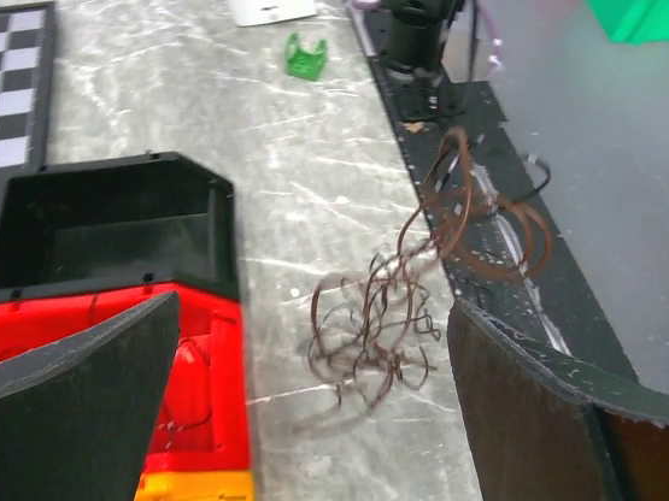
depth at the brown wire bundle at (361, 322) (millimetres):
396
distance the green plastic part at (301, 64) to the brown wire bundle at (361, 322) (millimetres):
321
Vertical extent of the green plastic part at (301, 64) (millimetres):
26
